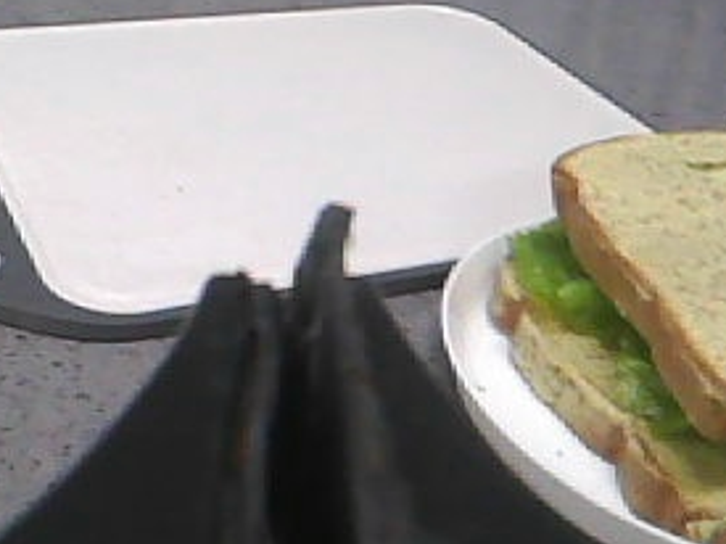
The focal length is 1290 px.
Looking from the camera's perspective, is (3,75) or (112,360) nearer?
(112,360)

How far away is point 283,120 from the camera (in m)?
0.561

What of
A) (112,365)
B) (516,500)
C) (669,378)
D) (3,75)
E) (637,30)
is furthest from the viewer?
(637,30)

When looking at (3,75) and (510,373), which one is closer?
(510,373)

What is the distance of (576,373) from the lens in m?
0.404

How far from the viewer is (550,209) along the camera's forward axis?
52.5 centimetres

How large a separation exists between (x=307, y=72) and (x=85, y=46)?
0.348ft

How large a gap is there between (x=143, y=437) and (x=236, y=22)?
57.8cm

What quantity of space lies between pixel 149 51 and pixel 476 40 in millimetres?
176

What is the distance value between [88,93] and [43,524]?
1.633ft

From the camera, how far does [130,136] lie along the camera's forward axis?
0.529 m

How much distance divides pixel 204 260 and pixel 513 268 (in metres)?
0.107

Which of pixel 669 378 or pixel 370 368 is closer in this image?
pixel 370 368

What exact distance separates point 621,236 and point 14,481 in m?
0.192

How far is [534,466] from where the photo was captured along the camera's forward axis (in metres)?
0.372

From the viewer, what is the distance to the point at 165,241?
0.463 m

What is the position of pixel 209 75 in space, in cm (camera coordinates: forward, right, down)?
(59.0, -7.1, -9.0)

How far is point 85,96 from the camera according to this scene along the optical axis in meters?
0.554

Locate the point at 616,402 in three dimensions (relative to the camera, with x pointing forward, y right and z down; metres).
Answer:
(0.392, 0.073, 0.037)

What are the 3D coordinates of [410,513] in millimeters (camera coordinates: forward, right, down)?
(82, 3, 14)

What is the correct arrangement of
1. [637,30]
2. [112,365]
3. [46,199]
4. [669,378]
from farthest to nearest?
[637,30] → [46,199] → [112,365] → [669,378]

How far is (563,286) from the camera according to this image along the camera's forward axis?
0.430m

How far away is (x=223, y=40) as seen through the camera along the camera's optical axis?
2.051ft
